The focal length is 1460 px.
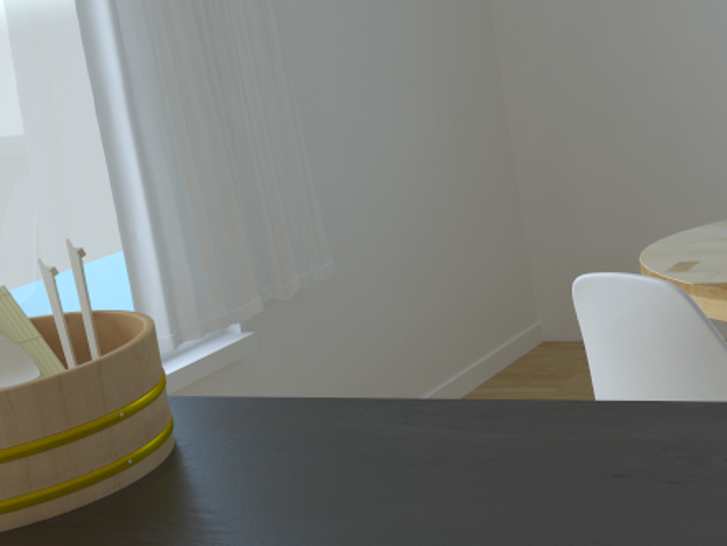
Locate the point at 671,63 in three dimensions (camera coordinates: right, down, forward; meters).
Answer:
(1.07, -0.72, 4.97)

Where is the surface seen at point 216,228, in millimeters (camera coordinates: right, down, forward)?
(-374, -118, 3804)

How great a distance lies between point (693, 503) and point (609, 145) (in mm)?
4026

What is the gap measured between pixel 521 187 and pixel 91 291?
214cm

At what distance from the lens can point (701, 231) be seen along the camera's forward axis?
3.43 metres

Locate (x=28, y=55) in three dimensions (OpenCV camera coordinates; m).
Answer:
(-0.80, -0.53, 3.56)

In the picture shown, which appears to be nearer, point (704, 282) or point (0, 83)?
point (704, 282)

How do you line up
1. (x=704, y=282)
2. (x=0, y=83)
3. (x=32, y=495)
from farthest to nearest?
(x=0, y=83) > (x=704, y=282) > (x=32, y=495)

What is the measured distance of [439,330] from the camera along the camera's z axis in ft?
16.2

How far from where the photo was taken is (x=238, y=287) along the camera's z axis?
384 cm

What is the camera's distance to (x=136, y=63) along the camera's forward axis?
3.64 m

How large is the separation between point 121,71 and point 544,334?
2.44m

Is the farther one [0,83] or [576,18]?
[576,18]

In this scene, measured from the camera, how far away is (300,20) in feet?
14.2

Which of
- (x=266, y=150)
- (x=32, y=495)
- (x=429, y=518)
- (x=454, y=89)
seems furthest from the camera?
(x=454, y=89)

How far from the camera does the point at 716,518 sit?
1.21 meters

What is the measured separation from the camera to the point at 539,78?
207 inches

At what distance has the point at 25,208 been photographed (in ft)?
11.7

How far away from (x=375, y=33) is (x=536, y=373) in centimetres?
134

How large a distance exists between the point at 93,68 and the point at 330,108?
102cm

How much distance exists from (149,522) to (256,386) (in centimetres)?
266

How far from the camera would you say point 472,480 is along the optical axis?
4.61ft

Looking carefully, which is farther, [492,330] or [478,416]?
[492,330]
